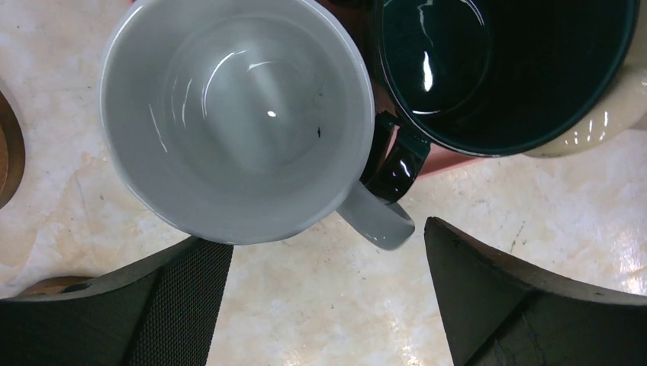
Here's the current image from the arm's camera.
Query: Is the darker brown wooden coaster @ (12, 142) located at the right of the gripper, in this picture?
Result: No
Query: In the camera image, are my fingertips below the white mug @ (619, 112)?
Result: Yes.
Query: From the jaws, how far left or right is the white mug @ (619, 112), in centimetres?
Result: 11.3 cm to the right, more or less.
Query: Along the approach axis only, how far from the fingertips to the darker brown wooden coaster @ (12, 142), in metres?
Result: 0.055 m in the pointing direction.
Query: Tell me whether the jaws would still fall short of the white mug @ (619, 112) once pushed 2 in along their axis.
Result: No
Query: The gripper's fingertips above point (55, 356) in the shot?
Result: Yes.
